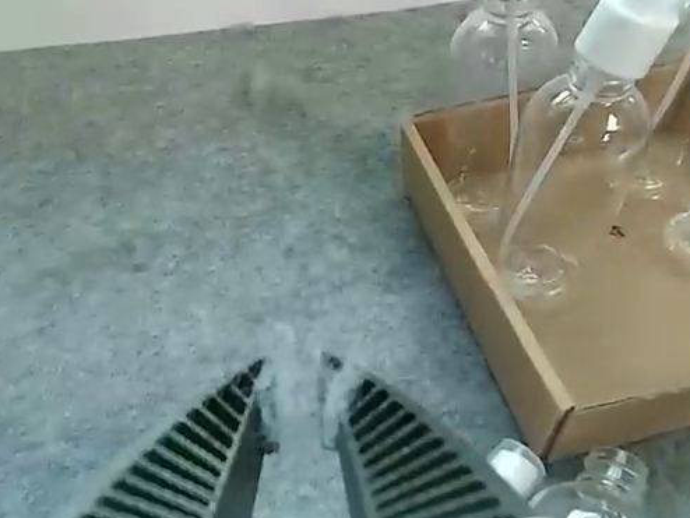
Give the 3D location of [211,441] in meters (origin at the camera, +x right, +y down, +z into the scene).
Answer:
(-0.022, 0.031, 0.104)

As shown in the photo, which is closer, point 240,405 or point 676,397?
point 240,405

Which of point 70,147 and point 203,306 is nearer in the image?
point 203,306

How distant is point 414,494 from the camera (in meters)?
0.092

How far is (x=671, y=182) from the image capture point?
0.311 metres

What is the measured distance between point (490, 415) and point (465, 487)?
155 millimetres

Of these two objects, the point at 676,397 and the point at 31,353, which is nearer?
the point at 676,397

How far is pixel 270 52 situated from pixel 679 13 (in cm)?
26.6

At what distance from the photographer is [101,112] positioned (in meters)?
0.369

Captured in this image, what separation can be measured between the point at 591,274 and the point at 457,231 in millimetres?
71

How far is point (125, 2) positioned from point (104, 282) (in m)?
0.213

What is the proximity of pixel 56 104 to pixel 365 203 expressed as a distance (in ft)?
0.675

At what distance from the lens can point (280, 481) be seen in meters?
0.225

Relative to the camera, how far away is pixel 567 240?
0.838ft

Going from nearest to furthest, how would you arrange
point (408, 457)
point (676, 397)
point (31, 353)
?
point (408, 457) → point (676, 397) → point (31, 353)

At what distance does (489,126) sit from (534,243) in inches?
2.77

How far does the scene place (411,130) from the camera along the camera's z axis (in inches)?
11.28

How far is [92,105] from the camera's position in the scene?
1.230ft

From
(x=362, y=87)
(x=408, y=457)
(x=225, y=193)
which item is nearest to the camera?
(x=408, y=457)

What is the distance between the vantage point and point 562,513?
215mm

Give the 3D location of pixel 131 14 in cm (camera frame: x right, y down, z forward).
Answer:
(-13.9, -15.9, 41.0)

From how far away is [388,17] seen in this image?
42.0 centimetres

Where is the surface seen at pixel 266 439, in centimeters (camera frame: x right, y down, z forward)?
(-1.5, 3.4, 11.8)
